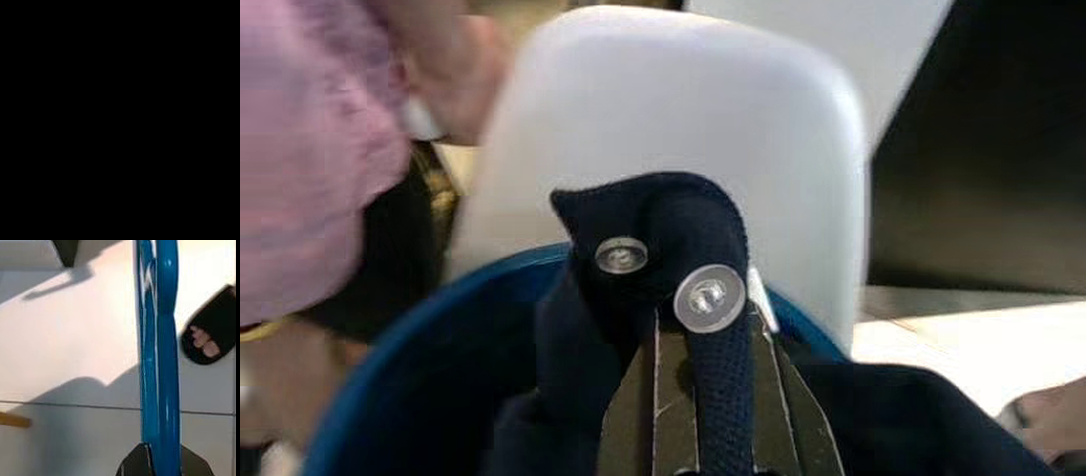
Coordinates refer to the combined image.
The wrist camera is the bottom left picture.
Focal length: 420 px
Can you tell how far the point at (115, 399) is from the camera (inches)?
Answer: 32.6 inches.
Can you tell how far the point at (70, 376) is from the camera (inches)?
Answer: 34.4 inches.
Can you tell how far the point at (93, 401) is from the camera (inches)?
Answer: 32.9 inches.
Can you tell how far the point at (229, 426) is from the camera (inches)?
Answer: 29.8 inches.
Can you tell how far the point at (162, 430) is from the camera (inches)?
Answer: 3.0 inches.
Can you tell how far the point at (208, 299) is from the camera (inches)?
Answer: 33.9 inches.
